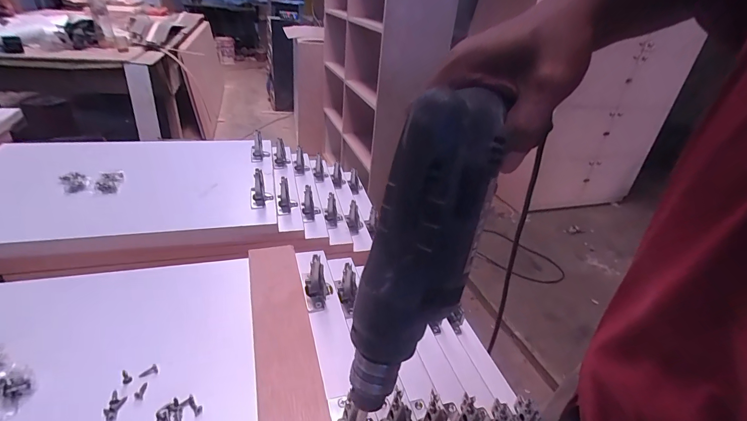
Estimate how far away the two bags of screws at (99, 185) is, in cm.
60.2
